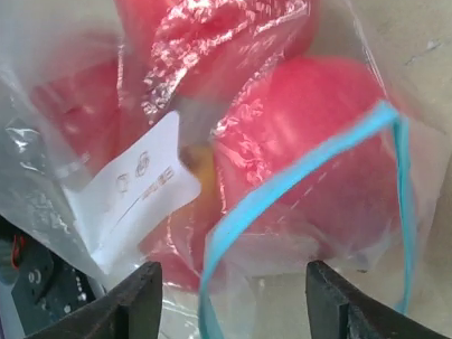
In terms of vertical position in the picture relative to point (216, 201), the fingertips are further down.
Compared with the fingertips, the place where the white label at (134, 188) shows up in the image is higher.
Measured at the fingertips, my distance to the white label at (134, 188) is 4.8 centimetres.
